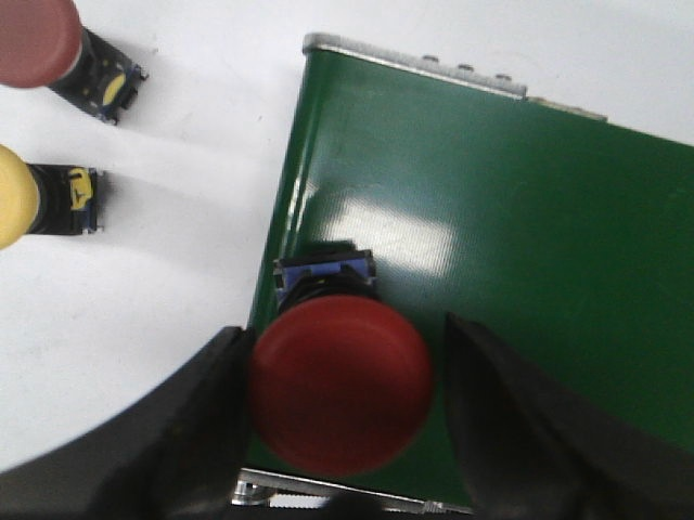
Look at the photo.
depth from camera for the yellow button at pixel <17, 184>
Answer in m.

~0.180 m

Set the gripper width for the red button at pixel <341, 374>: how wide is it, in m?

~0.036 m

